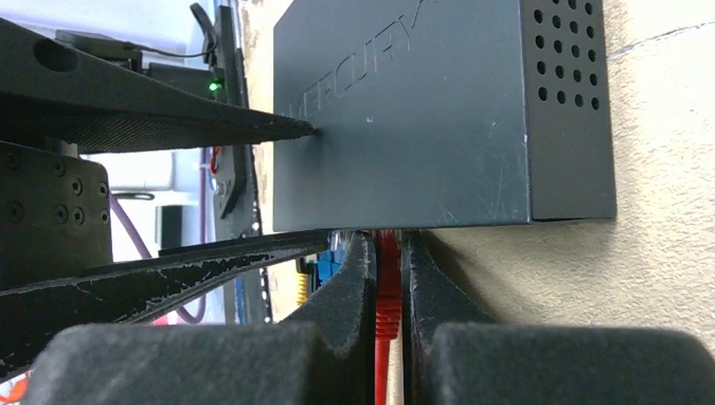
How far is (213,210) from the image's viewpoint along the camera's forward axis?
450mm

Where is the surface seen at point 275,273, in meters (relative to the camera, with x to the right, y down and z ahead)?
(-0.052, 0.045, 0.303)

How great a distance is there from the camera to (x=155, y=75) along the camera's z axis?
1.267 feet

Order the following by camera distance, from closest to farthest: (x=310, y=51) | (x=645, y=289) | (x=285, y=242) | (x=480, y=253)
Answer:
(x=645, y=289) → (x=480, y=253) → (x=285, y=242) → (x=310, y=51)

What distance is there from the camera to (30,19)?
2.078 ft

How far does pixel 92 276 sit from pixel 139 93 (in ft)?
0.161

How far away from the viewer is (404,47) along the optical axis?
11.5 centimetres

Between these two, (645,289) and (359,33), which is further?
(359,33)

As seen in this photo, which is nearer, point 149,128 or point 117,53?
point 149,128

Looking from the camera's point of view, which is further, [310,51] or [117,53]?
[117,53]

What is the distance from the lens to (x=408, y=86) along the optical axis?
11.3 centimetres

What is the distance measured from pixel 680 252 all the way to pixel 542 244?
1.25 inches

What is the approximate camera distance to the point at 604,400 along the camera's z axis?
0.099ft

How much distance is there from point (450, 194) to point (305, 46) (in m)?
0.112

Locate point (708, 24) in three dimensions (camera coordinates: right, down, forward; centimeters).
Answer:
(6.1, -3.1, 7.3)

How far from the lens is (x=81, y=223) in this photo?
0.522ft

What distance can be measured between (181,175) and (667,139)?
0.748m

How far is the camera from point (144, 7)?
0.652 meters

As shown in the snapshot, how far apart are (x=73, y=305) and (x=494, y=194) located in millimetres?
101

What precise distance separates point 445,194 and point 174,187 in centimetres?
78.9

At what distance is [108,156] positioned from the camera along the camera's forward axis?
76.6 cm

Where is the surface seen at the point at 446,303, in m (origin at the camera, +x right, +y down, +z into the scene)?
(0.017, 0.019, 0.087)

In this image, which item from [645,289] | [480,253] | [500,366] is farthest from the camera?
[480,253]
